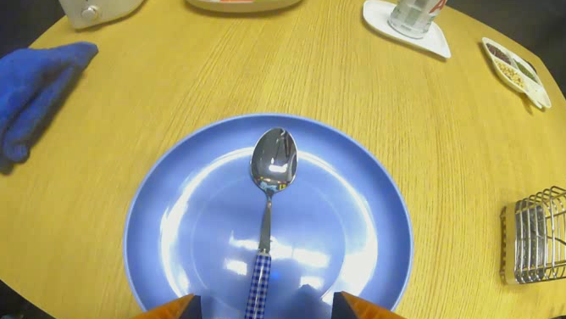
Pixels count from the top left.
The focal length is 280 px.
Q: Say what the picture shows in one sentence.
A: A metal spoon with a checked handle lies on a blue plate on a wooden table, with several other items around the edges.
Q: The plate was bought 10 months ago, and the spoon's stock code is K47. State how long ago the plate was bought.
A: The plate was bought 10 months ago.
Q: Measure the glossy blue round plate at (196, 231) to point (210, 131), straight line.
A: 0.085 m
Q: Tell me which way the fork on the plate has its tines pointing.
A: The utensil on the plate is a spoon, not a fork.
Q: What is the distance between the camera and point (106, 139)?
A: 0.228 m
Q: In three-dimensional space, how far apart are the round wooden table at (128, 130) and the blue-and-white checked handle at (257, 305)?
A: 0.210 m
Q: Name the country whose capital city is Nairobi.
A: Kenya
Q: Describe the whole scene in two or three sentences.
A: A glossy blue plate holding a metal spoon sits on a light wooden table. A blue cloth lies to the left, a metal wire holder stands to the right, and a few other items, some on or in white dishes, are along the far side. The tips of a gripper show at the bottom edge.
